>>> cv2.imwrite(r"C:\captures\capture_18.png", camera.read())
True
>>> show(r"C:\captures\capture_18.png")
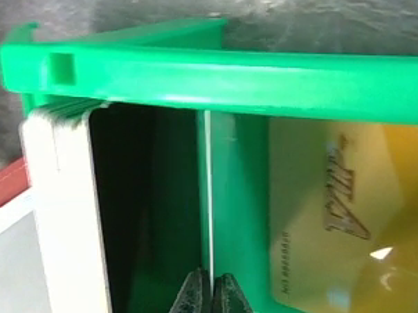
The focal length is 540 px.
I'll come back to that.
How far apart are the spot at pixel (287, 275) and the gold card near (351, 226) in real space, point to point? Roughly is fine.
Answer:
about 3 centimetres
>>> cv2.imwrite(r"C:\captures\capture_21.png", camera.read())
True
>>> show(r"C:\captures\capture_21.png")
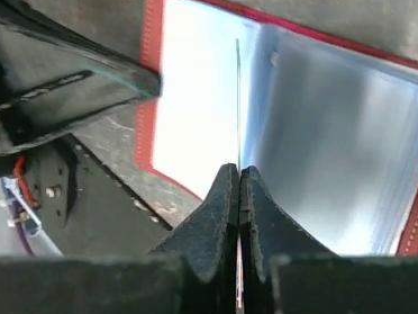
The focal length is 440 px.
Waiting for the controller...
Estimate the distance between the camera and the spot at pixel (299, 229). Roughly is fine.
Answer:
about 9 centimetres
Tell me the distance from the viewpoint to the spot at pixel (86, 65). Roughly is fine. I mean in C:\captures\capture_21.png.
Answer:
about 22 centimetres
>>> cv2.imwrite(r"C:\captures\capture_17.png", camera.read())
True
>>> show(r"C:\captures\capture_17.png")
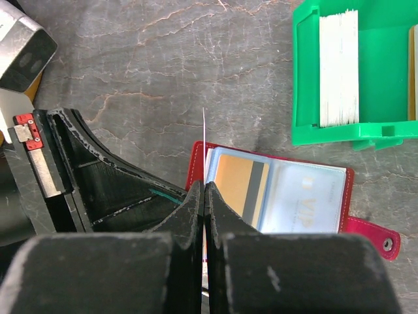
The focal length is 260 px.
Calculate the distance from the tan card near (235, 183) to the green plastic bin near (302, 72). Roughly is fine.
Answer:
about 11 centimetres
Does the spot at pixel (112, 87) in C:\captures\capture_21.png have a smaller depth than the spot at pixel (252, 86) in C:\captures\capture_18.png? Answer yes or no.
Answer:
no
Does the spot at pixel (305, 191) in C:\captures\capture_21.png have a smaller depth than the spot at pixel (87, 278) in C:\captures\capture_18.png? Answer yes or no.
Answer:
no
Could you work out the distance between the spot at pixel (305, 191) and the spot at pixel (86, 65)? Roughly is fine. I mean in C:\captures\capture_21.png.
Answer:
about 13 centimetres
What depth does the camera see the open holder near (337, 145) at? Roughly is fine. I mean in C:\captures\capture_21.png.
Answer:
about 17 centimetres
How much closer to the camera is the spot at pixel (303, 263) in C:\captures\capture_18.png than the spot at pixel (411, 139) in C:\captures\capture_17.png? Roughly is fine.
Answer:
3 centimetres
